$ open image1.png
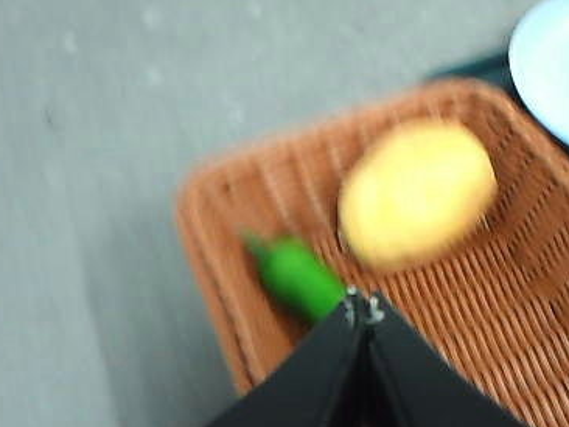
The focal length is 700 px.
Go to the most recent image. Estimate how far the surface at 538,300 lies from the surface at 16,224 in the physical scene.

31.3cm

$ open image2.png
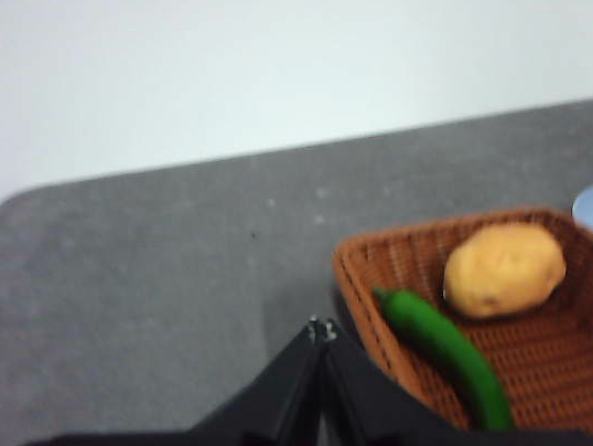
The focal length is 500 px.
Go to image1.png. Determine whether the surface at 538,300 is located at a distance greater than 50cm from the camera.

no

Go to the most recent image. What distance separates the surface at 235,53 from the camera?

72.2cm

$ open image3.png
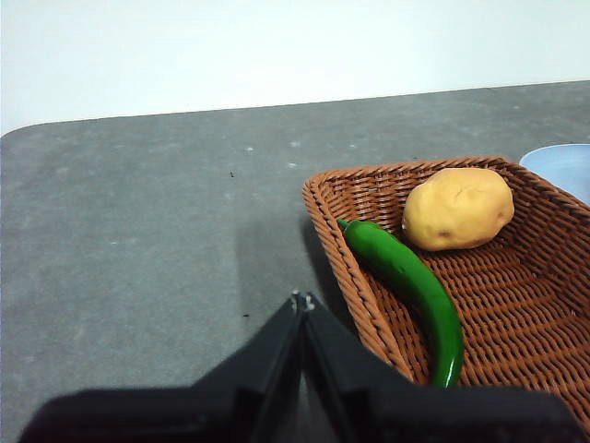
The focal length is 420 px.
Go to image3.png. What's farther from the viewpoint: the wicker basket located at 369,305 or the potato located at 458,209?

the potato

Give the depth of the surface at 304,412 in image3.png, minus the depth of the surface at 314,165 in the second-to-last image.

-48.4cm

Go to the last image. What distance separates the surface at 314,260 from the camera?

35.6cm

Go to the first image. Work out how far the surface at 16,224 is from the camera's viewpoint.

45.7cm

